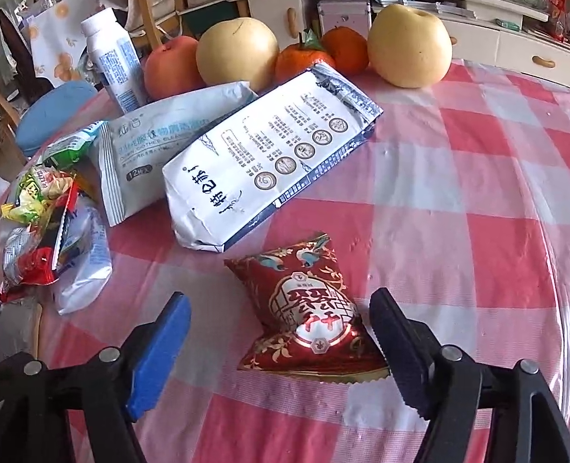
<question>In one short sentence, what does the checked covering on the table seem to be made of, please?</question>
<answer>It seems to be made of fabric.</answer>
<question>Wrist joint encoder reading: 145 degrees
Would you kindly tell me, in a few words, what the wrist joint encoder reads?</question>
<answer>145 degrees</answer>
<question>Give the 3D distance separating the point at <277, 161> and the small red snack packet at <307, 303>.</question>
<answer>8.2cm</answer>
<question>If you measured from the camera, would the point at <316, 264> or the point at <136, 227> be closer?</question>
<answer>The point at <316, 264></answer>
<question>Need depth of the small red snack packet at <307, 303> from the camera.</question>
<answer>10.1cm</answer>
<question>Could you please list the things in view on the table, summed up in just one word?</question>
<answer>Groceries</answer>
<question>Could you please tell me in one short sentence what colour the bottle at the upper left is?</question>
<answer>The bottle is mostly white.</answer>
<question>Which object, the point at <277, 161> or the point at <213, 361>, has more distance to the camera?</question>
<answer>The point at <277, 161></answer>
